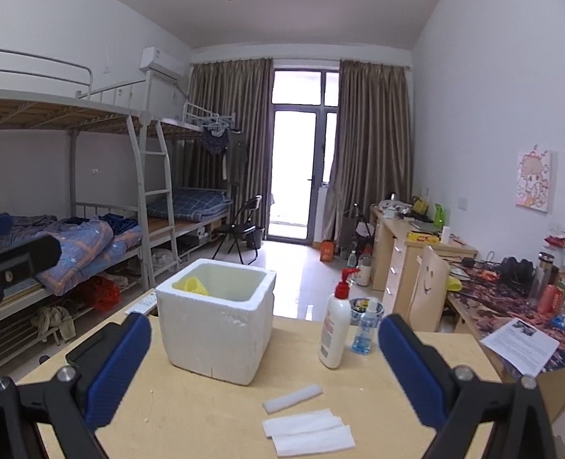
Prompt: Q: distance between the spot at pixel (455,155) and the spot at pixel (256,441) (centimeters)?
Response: Looks like 242.1 centimeters.

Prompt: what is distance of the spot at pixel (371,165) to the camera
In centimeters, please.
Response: Roughly 339.0 centimeters from the viewpoint.

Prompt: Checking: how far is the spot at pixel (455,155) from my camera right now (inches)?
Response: I'd estimate 76.3 inches.

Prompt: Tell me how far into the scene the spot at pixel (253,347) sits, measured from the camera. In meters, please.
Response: The spot at pixel (253,347) sits about 0.389 meters away.

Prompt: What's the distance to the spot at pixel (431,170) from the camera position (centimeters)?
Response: Approximately 256.9 centimeters.

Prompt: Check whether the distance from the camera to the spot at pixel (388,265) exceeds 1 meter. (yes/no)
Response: yes

